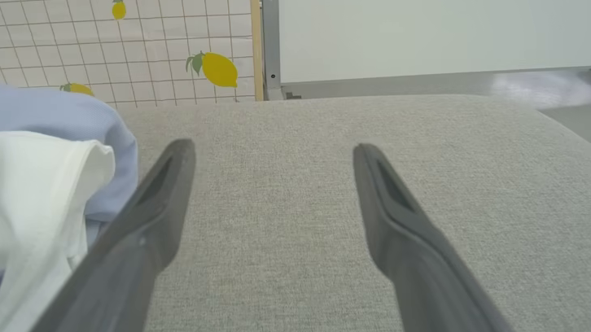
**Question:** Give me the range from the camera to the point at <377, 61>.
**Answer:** Looks like 45.1 inches.

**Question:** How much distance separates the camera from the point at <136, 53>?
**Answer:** Around 34.2 inches.

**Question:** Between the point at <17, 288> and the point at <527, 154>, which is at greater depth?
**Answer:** I think the point at <527, 154>.

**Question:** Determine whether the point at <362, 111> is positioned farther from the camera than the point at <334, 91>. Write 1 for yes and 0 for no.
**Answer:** 0

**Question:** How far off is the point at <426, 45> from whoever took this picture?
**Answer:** 44.8 inches from the camera.

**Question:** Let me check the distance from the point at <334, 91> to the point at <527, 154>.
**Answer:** The distance is about 33.2 inches.

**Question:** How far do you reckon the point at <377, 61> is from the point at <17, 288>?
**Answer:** About 43.5 inches.

